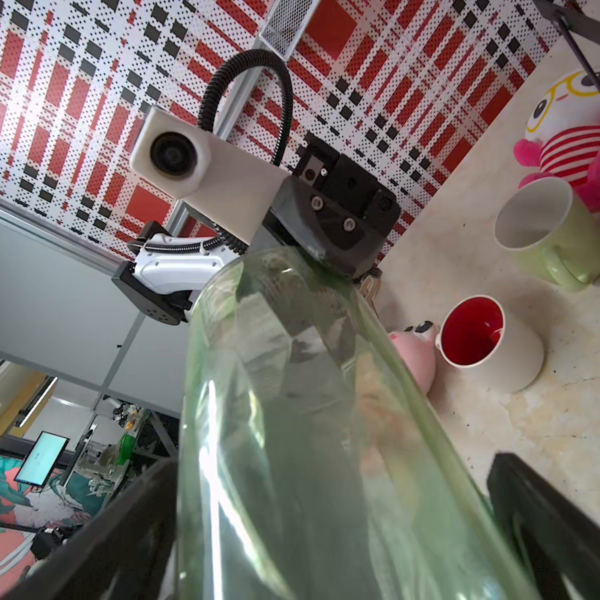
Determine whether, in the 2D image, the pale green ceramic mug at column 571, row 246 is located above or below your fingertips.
above
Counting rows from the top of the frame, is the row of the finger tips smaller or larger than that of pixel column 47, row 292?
larger
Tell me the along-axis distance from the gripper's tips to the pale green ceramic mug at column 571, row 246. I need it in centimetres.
around 25.4 centimetres
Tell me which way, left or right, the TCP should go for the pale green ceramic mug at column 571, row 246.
right
